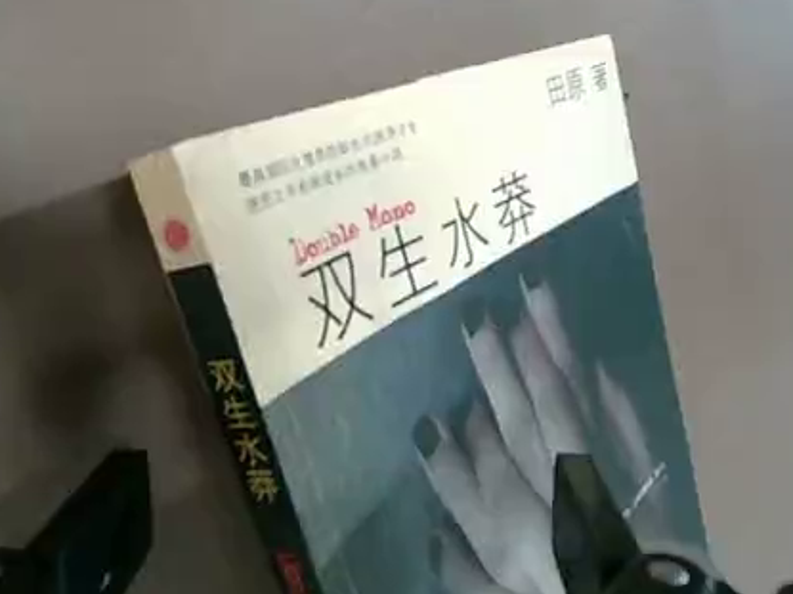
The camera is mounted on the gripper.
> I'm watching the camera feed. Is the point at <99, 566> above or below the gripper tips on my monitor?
below
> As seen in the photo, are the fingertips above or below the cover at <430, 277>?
below
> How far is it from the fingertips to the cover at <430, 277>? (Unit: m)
0.046 metres
